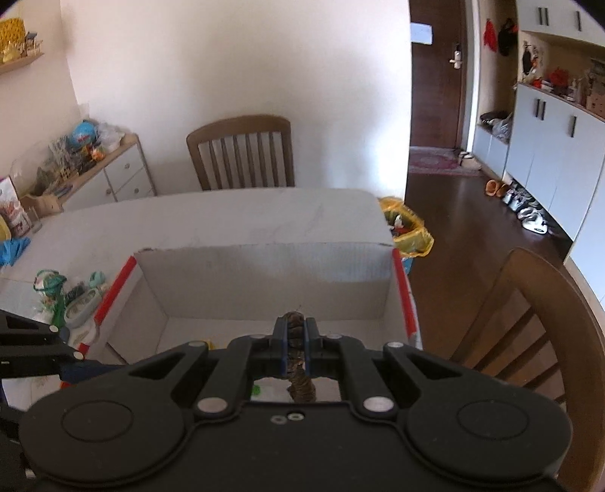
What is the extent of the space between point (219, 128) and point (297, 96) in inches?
13.61

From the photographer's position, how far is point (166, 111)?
104.8cm

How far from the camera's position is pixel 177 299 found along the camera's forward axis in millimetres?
311

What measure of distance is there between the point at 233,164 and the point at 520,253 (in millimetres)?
1117

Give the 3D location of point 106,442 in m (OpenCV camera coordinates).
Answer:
(-0.038, 0.036, 0.036)

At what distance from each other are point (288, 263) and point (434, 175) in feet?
7.675

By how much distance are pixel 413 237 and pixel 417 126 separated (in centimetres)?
190.3

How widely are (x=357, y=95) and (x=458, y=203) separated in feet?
4.213

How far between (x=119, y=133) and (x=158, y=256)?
1221mm

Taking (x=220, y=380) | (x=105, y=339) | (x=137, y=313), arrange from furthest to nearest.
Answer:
(x=137, y=313), (x=105, y=339), (x=220, y=380)

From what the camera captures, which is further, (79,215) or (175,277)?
(79,215)

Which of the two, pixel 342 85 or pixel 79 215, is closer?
pixel 79 215

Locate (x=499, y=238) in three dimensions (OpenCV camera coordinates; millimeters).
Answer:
(1310, -130, 1486)

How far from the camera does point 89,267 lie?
443mm

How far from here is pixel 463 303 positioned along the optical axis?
1.181 meters

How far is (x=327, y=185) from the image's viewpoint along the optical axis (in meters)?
1.277

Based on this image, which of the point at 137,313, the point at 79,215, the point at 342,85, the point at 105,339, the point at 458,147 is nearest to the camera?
the point at 105,339

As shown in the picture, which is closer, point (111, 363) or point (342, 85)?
point (111, 363)

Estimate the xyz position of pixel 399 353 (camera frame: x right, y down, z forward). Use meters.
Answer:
(0.032, 0.030, 0.082)

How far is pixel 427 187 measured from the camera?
2.007 metres

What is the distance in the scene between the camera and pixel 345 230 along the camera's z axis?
440mm

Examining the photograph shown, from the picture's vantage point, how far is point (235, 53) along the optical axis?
885 mm

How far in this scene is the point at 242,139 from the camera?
3.600ft
